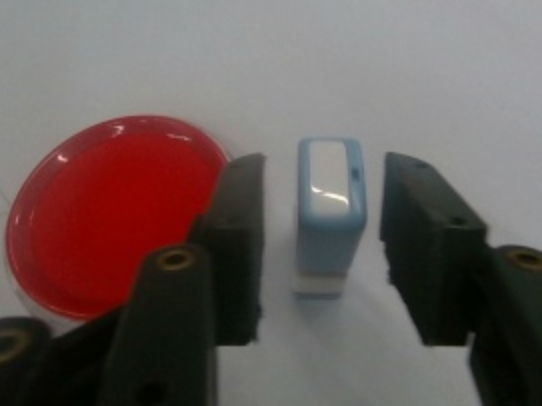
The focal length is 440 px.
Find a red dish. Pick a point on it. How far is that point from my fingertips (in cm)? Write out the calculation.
Where the fingertips would meet: at (319, 190), depth ~ 11.2 cm
Red dish: at (113, 197), depth ~ 14.9 cm
Forward = object depth - fingertip depth = 14.9 - 11.2 = 3.7 cm
Right of the fingertips ~ -6.8 cm
Down from the fingertips ~ 0.4 cm
Distance = sqrt(forward**2 + right**2 + down**2) = sqrt(3.7**2 + (-6.8)**2 + 0.4**2) = 7.8 cm
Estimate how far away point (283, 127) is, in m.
0.178
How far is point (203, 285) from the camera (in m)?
0.063
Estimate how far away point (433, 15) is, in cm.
21.2
